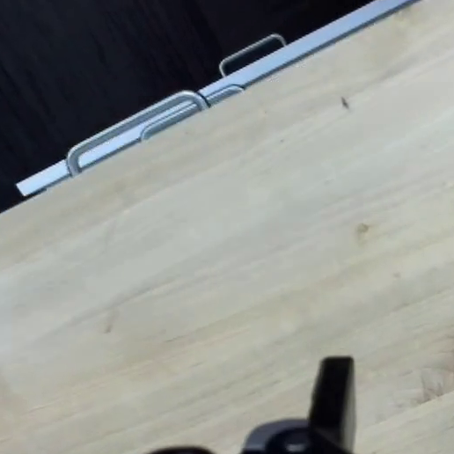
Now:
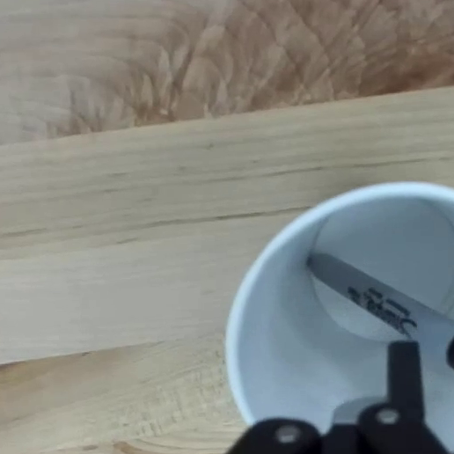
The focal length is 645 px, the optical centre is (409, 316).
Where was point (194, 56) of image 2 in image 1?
out of view
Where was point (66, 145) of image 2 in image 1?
[423, 408]
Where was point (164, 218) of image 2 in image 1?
out of view
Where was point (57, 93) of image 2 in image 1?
[414, 381]
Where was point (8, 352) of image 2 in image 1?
out of view
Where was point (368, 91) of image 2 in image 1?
out of view
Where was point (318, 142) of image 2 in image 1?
out of view
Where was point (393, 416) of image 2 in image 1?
on the gripper
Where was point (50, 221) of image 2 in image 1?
[421, 453]
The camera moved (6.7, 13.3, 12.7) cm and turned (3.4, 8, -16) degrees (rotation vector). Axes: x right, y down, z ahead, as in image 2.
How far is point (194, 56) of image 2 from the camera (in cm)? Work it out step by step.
Same point in image 1: out of view, so can't triangulate
Depth by eye ≈ 23.6 cm
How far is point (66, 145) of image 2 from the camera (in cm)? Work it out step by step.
Same point in image 1: (423, 408)
Lens distortion: small
Without the rotation = (423, 408) rotated by (-3.4, -8, 16) degrees = (301, 436)
Disparity in y = 436 − 145 = 291 px
Pixels from centre = 436 − 316 = 120 px
Depth = (focal length × move down − pixels from centre × move ahead) / disparity = (645 × 13.3 − 120 × 12.7) / 291 = (8578.5 − 1524) / 291 = 7054.5 / 291 = 24.2 cm
